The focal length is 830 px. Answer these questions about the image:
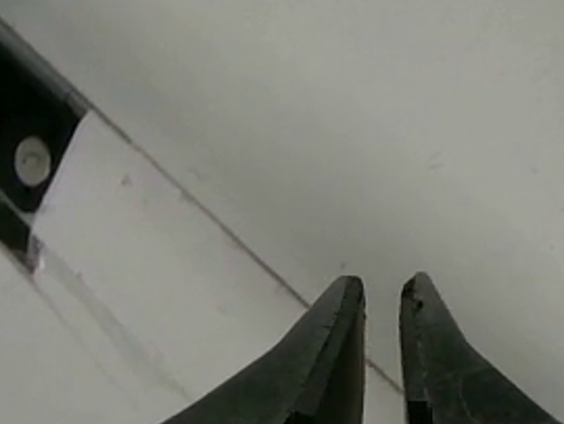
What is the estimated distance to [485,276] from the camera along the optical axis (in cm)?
35.6

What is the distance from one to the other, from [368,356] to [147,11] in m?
0.226

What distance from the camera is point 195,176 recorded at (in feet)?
1.490

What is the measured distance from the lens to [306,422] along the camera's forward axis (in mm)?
84

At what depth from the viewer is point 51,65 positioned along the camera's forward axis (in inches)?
20.45

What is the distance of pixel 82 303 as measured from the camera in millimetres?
512

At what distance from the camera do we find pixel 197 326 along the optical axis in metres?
0.458

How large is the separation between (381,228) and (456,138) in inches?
2.24

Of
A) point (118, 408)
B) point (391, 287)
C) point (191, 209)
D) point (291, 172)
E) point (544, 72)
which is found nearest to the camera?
point (544, 72)

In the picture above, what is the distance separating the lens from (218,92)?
1.450 ft

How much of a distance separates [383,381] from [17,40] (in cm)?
31.6

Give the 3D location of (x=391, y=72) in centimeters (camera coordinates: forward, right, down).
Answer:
(37.9, 5.1, -6.5)

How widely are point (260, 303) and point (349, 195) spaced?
7.8 centimetres

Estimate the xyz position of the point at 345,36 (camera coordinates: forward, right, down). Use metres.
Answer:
(0.393, 0.031, -0.084)

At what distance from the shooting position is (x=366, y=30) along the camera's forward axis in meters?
0.386

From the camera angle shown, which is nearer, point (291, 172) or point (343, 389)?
point (343, 389)

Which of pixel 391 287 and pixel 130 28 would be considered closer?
pixel 391 287

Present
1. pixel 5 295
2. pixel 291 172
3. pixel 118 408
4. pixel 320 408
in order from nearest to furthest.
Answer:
pixel 320 408 → pixel 291 172 → pixel 118 408 → pixel 5 295

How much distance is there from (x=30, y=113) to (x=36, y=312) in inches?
4.79

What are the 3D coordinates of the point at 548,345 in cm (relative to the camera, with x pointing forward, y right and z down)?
(34.0, 11.3, 5.7)

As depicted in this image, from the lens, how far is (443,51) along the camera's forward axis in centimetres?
36.2

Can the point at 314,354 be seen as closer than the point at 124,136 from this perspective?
Yes

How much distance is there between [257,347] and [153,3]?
19.6 centimetres
